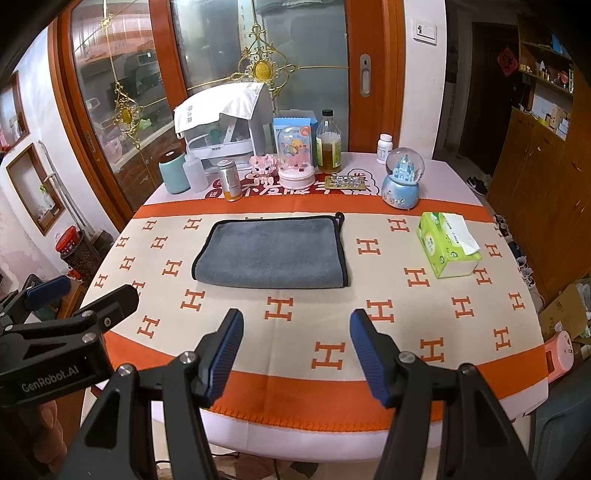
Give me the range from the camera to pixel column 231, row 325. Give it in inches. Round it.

It's 4 inches away.

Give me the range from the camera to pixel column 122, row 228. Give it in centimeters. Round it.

It's about 120 centimeters away.

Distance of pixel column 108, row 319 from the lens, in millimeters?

86 millimeters.

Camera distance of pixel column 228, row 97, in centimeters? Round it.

Pixel column 228, row 97 sits about 53 centimeters away.

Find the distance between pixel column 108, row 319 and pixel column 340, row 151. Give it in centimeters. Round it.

I'd say 68 centimeters.

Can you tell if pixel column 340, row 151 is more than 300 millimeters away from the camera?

Yes.

